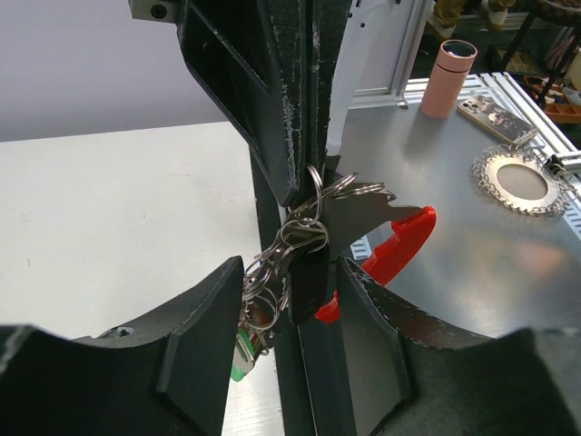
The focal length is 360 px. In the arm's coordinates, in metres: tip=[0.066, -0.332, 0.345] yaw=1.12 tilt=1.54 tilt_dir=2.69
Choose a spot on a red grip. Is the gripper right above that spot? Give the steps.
Red grip: at (390, 258)
Spot straight below the gripper: (288, 264)
Gap right in the picture ≈ 0.054 m
Gap up in the picture ≈ 0.023 m
Picture right, in the arm's axes = (cos(yaw), sin(yaw)) = (cos(1.12), sin(1.12)) = (0.436, 0.900)
Picture up, in the arm's axes = (-sin(yaw), cos(yaw)) = (-0.900, 0.436)
Move = gap right · picture right + gap up · picture up = 0.054 · (0.436, 0.900) + 0.023 · (-0.900, 0.436) = (0.003, 0.059) m
New position = tip + move = (0.066, -0.332) + (0.003, 0.059) = (0.069, -0.273) m
Distance to move = √(0.003² + 0.059²) = 0.059 m
Lined up (within 0.02 m)? 0.059 ≥ 0.02, so no
